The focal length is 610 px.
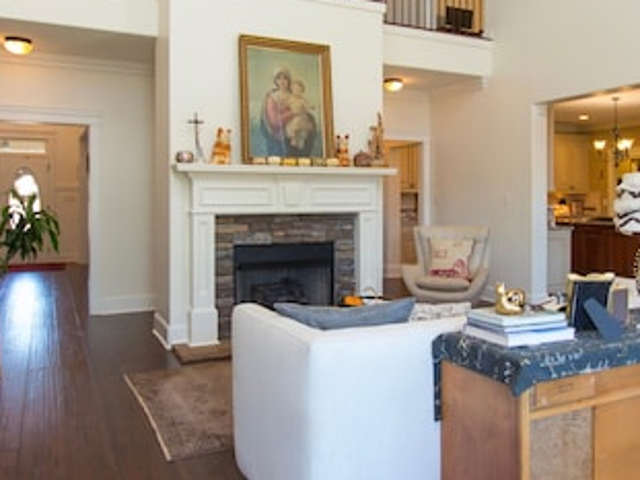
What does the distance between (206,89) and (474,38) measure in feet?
10.9

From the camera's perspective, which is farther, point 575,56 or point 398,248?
point 398,248

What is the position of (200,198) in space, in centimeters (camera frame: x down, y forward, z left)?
(-36, 519, 99)

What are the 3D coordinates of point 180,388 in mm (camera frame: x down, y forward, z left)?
(955, 4133, 903)

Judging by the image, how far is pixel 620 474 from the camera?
2.05 metres

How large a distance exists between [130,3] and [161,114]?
3.40 feet

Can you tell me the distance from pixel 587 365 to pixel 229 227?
12.8 ft

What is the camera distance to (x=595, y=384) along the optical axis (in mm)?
1966

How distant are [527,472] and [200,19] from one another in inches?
177

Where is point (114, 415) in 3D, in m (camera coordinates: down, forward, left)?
(1.00, 3.68, 1.18)

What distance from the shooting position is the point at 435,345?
2207mm

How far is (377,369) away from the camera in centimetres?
214

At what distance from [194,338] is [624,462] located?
3.79 meters

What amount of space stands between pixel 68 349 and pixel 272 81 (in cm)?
285

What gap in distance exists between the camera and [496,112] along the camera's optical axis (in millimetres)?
6854

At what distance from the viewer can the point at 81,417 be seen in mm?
3651

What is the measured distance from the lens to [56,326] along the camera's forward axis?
6.13 meters

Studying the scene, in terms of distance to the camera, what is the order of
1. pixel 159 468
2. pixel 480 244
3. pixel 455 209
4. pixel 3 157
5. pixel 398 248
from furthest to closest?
pixel 3 157 > pixel 398 248 > pixel 455 209 > pixel 480 244 > pixel 159 468

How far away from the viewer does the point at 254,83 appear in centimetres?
536

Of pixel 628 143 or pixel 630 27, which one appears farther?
pixel 628 143

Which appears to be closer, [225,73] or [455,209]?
[225,73]

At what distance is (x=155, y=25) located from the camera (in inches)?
217

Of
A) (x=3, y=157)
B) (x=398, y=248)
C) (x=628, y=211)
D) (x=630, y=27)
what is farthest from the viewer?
(x=3, y=157)
